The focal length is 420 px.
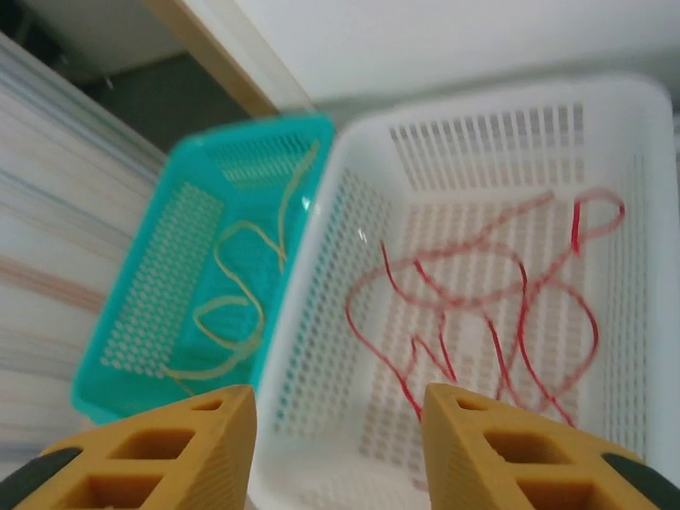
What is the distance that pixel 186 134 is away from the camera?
2.366 m

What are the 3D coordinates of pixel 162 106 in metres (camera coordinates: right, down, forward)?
(-1.127, -0.936, 2.673)

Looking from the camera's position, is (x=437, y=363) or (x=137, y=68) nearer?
(x=437, y=363)

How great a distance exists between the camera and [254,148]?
51.8 centimetres

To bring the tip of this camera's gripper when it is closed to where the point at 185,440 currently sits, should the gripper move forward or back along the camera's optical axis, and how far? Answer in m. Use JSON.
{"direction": "back", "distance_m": 0.022}

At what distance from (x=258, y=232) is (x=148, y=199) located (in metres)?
0.307

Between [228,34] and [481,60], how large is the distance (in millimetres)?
301

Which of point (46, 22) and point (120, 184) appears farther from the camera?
point (46, 22)

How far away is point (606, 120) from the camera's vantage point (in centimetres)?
31.5

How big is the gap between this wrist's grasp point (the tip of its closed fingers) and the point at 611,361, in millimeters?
275

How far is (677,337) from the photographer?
8.65 inches

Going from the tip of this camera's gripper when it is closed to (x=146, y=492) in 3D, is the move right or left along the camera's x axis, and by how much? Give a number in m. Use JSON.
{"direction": "left", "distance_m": 0.028}

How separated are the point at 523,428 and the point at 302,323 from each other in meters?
0.297

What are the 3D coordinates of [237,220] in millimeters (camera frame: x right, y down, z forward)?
(-142, -45, 594)

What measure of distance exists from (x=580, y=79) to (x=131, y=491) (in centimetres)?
37.1

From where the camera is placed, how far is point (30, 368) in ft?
1.951

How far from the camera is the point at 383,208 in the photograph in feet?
1.455

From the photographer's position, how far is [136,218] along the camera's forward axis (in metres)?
0.717

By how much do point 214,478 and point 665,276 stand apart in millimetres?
267

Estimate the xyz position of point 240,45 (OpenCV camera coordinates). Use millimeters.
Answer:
(-121, -260, 521)

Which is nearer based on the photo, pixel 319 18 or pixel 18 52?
pixel 319 18

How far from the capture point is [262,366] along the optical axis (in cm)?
34.2

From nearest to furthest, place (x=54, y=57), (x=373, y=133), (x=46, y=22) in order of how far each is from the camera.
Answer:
(x=373, y=133), (x=46, y=22), (x=54, y=57)

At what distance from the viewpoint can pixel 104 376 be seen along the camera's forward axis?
1.561 ft

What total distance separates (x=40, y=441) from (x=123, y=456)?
2.359 feet

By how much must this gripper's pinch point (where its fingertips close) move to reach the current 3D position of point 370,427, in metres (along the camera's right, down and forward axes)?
(0.029, 0.126, 0.287)

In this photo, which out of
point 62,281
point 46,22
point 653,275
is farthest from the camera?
point 46,22
